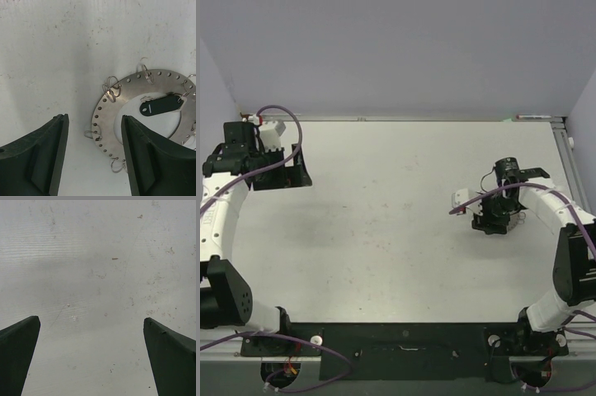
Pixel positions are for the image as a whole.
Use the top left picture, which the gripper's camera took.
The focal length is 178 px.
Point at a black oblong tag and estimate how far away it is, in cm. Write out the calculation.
Position in the image: (161, 106)
Edge pixels: (140, 112), (180, 98)
Span in the image = √((180 - 140)² + (112 - 98)²) = 42 px
Actual span ≈ 4.9 cm
Depth = focal length · actual span / span in the image = 178 · 4.9 / 42 = 20.8 cm
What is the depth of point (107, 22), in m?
0.160
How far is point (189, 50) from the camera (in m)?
0.182
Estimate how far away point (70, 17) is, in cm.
15.5
